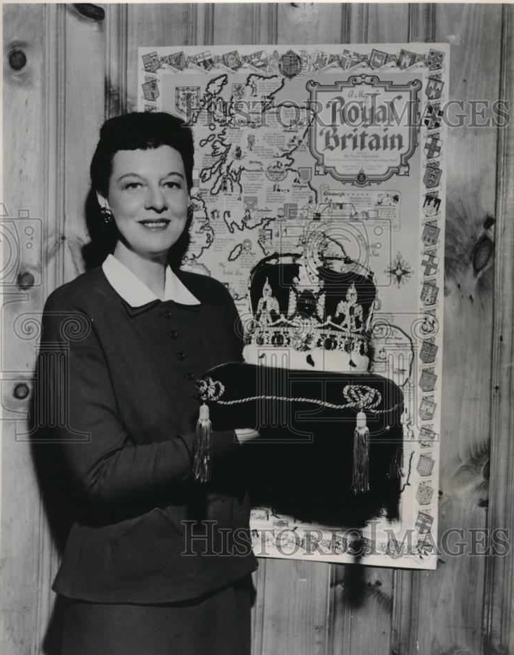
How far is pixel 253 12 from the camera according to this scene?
4.54ft

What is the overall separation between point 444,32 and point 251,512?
1012 mm

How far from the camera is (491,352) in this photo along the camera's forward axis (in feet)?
4.56

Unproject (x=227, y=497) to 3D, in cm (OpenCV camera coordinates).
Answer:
(-6, 33, 138)

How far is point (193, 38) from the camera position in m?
1.39

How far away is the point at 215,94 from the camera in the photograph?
1.39 meters

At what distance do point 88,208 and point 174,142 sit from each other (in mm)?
215

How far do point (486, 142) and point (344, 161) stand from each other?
28 cm

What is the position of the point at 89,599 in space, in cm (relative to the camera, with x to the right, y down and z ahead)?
(-32, 53, 137)

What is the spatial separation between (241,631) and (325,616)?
0.55ft

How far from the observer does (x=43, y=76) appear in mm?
1404

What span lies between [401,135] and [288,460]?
675mm

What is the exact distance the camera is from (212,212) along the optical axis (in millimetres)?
1392

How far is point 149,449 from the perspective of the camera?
1.33m

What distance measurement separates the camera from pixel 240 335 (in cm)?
139

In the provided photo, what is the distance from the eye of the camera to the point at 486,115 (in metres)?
1.39

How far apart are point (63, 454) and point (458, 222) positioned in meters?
0.90

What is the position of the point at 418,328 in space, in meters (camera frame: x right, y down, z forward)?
(0.32, 0.00, 1.39)
